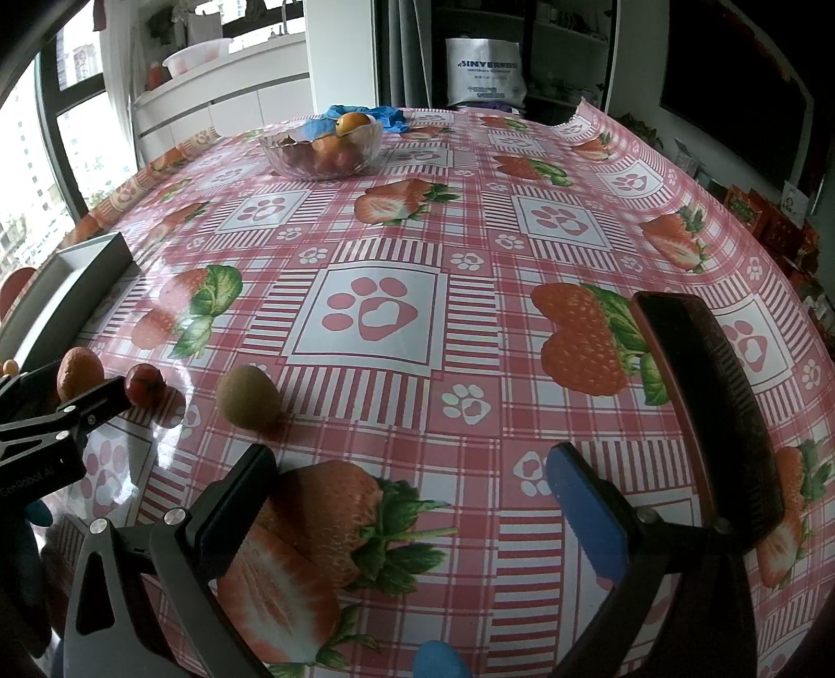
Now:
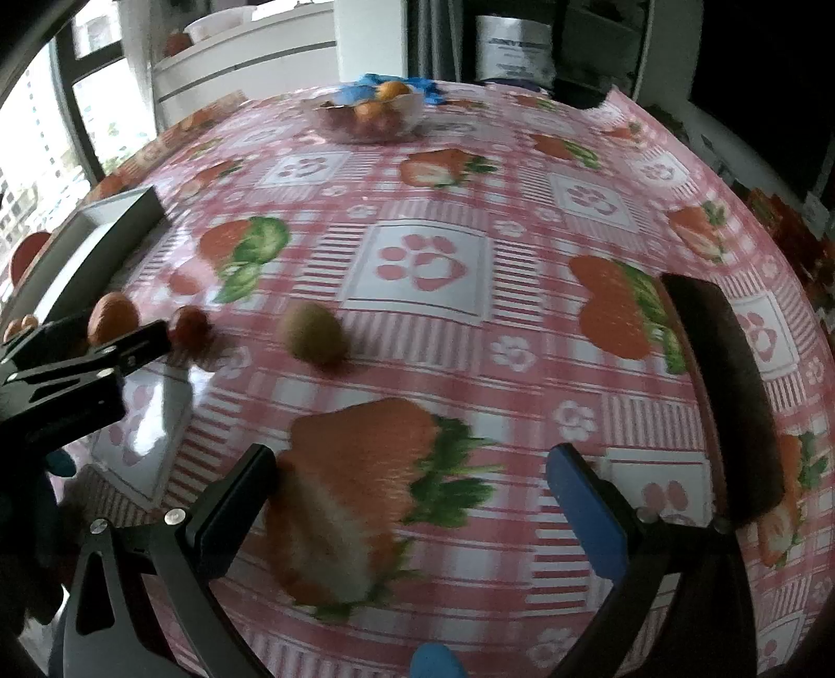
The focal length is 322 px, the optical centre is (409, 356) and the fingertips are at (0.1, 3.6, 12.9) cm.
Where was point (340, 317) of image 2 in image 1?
[284, 374]
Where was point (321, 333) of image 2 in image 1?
[258, 397]
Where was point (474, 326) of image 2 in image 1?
[422, 376]
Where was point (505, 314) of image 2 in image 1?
[458, 360]
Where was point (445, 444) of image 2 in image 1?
[389, 509]
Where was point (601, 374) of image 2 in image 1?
[568, 417]
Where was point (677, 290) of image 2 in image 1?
[654, 310]
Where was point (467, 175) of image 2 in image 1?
[425, 206]
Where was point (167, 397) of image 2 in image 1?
[129, 453]
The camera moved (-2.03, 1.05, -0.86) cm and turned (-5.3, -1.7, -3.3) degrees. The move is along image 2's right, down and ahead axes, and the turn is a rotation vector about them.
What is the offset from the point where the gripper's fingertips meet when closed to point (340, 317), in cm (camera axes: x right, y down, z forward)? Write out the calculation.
Same point in image 1: (284, 374)
Lens distortion: too large to triangulate
Depth ~ 15.2 cm
Right of the camera = (x - centre x) * depth / focal length = (340 - 409) * 15.2 / 322 = -3.3 cm
Down from the camera = (y - centre y) * depth / focal length = (317 - 356) * 15.2 / 322 = -1.8 cm
From the fingertips = (right, down, depth) - fingertips = (-3.3, -1.8, 15.2) - (0.1, 3.6, 12.9) = (-3.4, -5.4, 2.3) cm
Would closing now pinch that exact spot? no
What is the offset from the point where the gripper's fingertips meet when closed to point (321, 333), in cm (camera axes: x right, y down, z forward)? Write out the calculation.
Same point in image 1: (258, 397)
Lens distortion: too large to triangulate
Depth ~ 12.3 cm
Right of the camera = (x - centre x) * depth / focal length = (321 - 409) * 12.3 / 322 = -3.4 cm
Down from the camera = (y - centre y) * depth / focal length = (333 - 356) * 12.3 / 322 = -0.9 cm
From the fingertips = (right, down, depth) - fingertips = (-3.4, -0.9, 12.3) - (0.1, 3.6, 12.9) = (-3.5, -4.5, -0.6) cm
Would closing now pinch that exact spot? no
